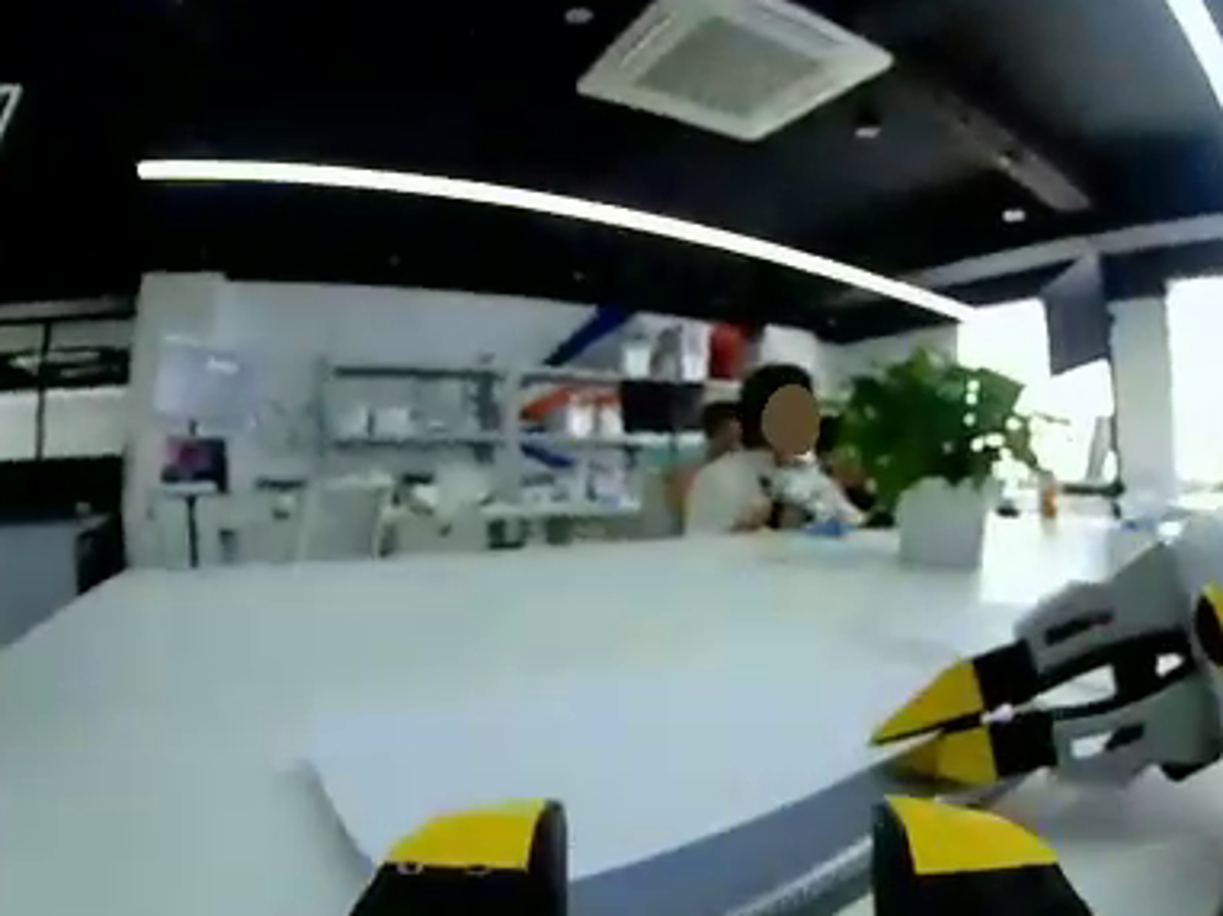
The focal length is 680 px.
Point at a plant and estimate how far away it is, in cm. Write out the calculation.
Pixel: (936, 430)
Edges: (911, 353), (941, 478)
Apparent size = sqrt((941 - 911)**2 + (478 - 353)**2) = 129 px
Physical size ~ 18.6 cm
Depth = focal length * physical size / apparent size = 680 * 18.6 / 129 = 98.0 cm
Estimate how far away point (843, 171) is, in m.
3.871
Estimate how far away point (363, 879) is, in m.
0.180
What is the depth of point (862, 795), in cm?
22.7
